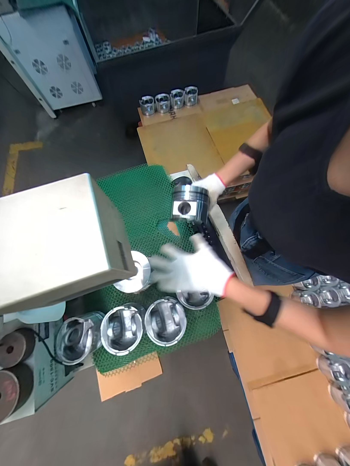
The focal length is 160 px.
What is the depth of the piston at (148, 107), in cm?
128.3
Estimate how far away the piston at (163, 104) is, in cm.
129.9
